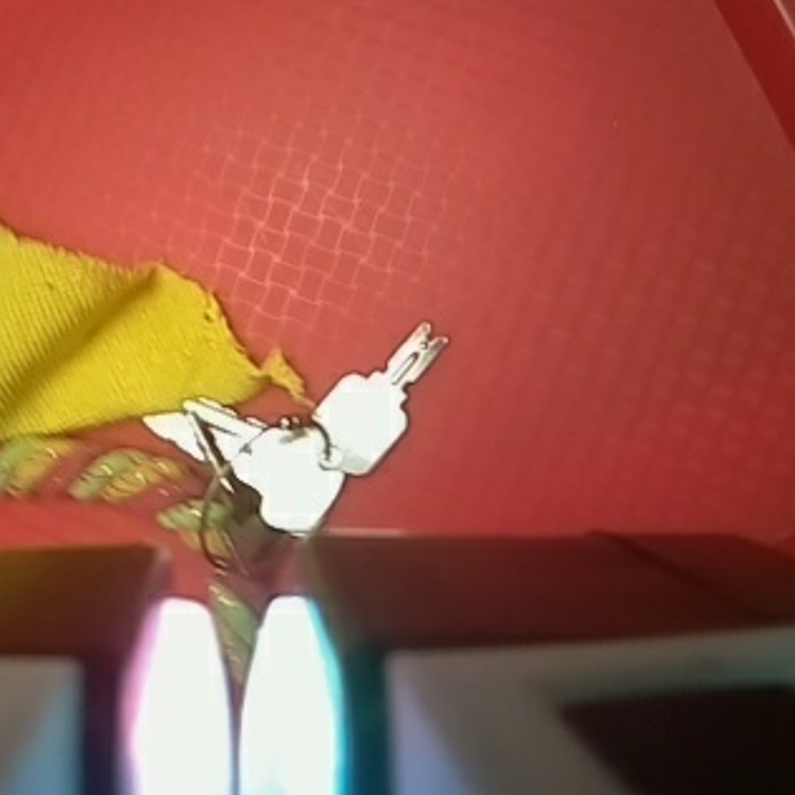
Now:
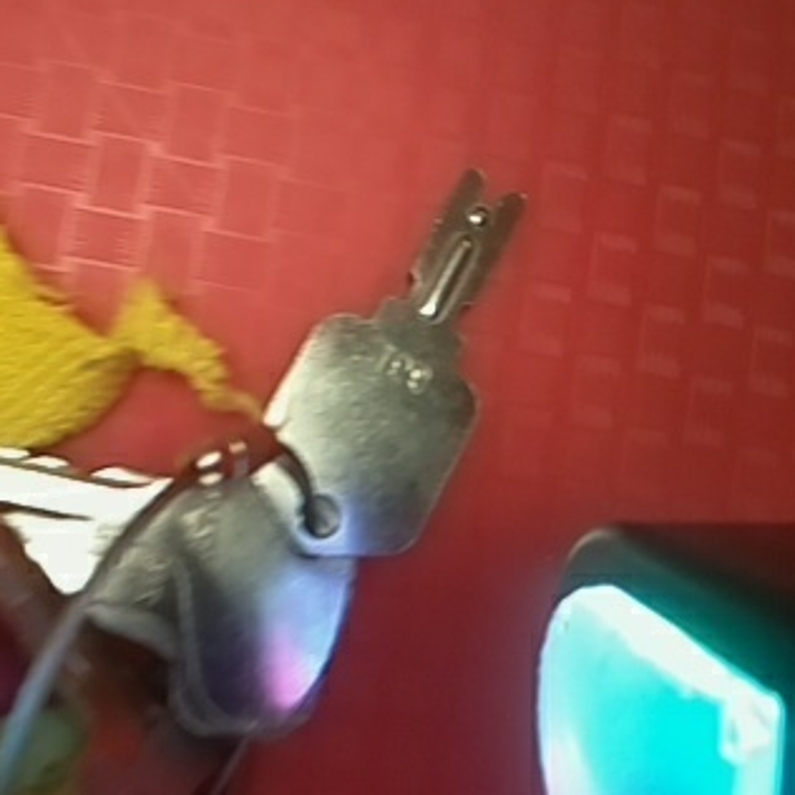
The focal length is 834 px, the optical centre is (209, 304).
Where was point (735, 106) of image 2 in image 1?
[559, 313]
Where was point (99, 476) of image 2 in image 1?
[248, 420]
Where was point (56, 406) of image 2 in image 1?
[236, 390]
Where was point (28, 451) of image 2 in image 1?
[223, 405]
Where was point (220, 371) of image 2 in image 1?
[301, 390]
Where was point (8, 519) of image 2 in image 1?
[211, 430]
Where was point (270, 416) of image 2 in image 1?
[317, 411]
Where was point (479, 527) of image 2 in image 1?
[399, 473]
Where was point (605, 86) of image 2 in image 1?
[496, 295]
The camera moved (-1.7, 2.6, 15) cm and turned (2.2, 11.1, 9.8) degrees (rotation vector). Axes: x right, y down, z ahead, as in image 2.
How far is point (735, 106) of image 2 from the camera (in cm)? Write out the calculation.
In image 1: (559, 313)
Lens distortion: too large to triangulate
Estimated depth ≈ 11.0 cm
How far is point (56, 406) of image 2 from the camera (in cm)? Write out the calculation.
In image 1: (236, 390)
Lens distortion: small
Corrected for the turn = (236, 390) rotated by (-2.2, -11.1, -9.8) degrees = (91, 432)
Disparity in x = 91 − 56 = 35 px
Pixels from centre = 91 − 209 = -118 px
Depth = (focal length × move right − pixels from centre × move ahead) / disparity = (834 × (-1.7) − (-118) × 15) / 35 = (-1417.8 − (-1770)) / 35 = 352.2 / 35 = 10.1 cm
